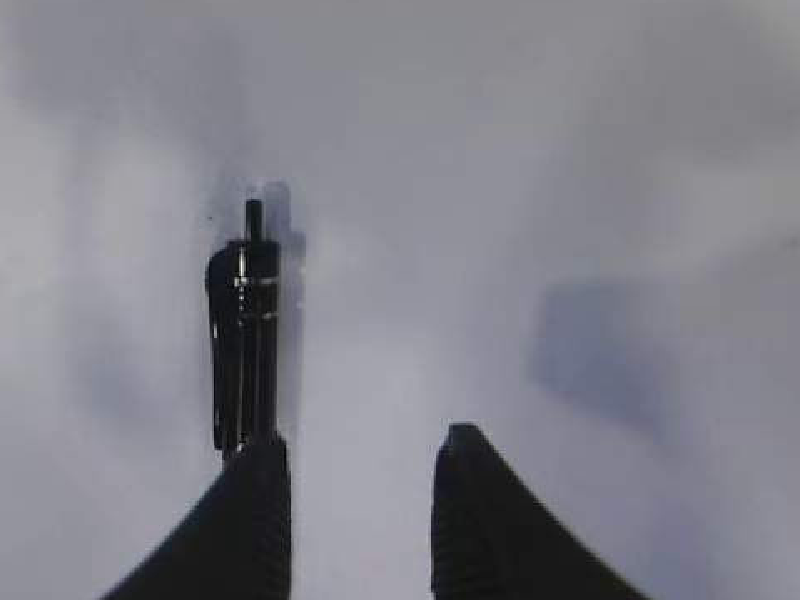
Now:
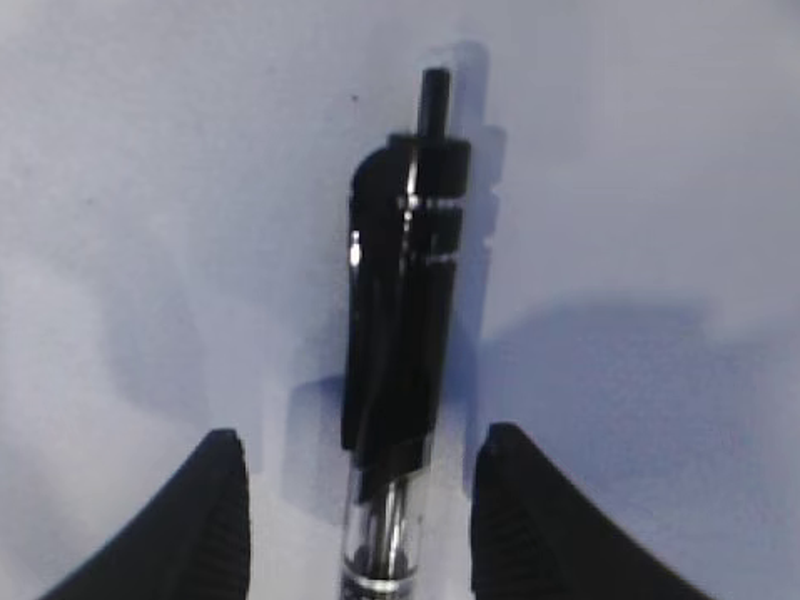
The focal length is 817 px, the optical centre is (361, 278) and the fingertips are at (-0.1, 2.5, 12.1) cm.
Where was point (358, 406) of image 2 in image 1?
[219, 415]
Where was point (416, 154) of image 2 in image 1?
[243, 252]
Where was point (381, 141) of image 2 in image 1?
[223, 245]
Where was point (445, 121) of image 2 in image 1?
[261, 230]
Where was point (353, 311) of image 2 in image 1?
[214, 354]
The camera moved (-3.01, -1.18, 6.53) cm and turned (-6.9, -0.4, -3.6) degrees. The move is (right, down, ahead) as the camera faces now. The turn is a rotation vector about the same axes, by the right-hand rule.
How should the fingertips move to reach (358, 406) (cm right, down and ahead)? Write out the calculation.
In image 1: (219, 415)
Lens distortion: small
Corrected for the turn = (219, 415) rotated by (6.9, 0.4, 3.6) degrees = (221, 306)
Disparity in x = 221 - 358 = -137 px
Pixels from centre = 221 - 361 = -140 px
Depth = (focal length * move right - pixels from centre * move ahead) / disparity = (817 * (-3.01) - (-140) * 6.53) / (-137) = (-2459.17 - (-914.2)) / (-137) = -1544.97 / (-137) = 11.3 cm
Right of the camera = (x - centre x) * depth / focal length = (358 - 361) * 11.3 / 817 = 0.0 cm
Down from the camera = (y - centre y) * depth / focal length = (406 - 278) * 11.3 / 817 = 1.8 cm
From the fingertips = (right, down, depth) - fingertips = (0.0, 1.8, 11.3) - (-0.1, 2.5, 12.1) = (0.1, -0.7, -0.8) cm
Between the fingers? maybe
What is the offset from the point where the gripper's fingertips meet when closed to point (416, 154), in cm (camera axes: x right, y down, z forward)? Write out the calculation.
In image 1: (243, 252)
Lens distortion: small
Corrected for the turn = (243, 252) rotated by (6.9, 0.4, 3.6) degrees = (252, 145)
Disparity in x = 252 - 416 = -164 px
Pixels from centre = 252 - 361 = -109 px
Depth = (focal length * move right - pixels from centre * move ahead) / disparity = (817 * (-3.01) - (-109) * 6.53) / (-164) = (-2459.17 - (-711.77)) / (-164) = -1747.4 / (-164) = 10.7 cm
Right of the camera = (x - centre x) * depth / focal length = (416 - 361) * 10.7 / 817 = 0.7 cm
Down from the camera = (y - centre y) * depth / focal length = (154 - 278) * 10.7 / 817 = -1.6 cm
From the fingertips = (right, down, depth) - fingertips = (0.7, -1.6, 10.7) - (-0.1, 2.5, 12.1) = (0.8, -4.1, -1.4) cm
Between the fingers? no
